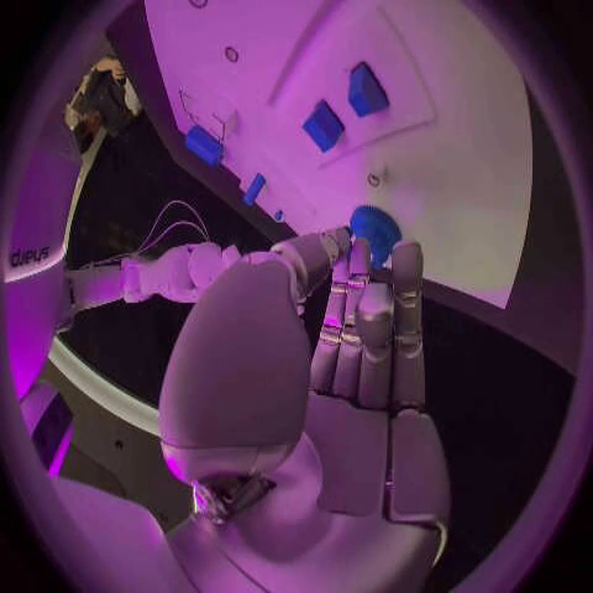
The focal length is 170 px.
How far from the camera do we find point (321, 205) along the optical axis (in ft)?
0.66

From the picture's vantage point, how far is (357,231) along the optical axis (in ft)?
0.54

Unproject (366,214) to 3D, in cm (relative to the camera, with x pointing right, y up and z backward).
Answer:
(6.7, 6.4, -14.7)

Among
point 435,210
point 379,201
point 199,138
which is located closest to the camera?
point 435,210

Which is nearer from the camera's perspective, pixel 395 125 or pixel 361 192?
pixel 395 125

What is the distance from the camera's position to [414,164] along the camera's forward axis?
0.08m

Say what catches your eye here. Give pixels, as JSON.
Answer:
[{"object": "white task board", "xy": [457, 148]}, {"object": "black table", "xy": [494, 371]}]

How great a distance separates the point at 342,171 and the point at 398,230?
71 mm

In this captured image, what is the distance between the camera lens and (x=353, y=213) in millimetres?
164

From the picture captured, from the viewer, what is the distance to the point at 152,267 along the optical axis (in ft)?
1.13

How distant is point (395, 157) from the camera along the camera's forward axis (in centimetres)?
8.6

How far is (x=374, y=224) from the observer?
14.6 centimetres

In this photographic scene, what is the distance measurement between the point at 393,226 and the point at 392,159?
0.200ft

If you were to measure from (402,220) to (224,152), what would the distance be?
27.5 centimetres

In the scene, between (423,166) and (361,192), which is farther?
(361,192)

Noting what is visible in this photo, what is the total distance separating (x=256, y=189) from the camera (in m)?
0.21

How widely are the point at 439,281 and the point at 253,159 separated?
0.891 ft

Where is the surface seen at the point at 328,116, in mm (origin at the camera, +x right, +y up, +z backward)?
(20, 91, -81)
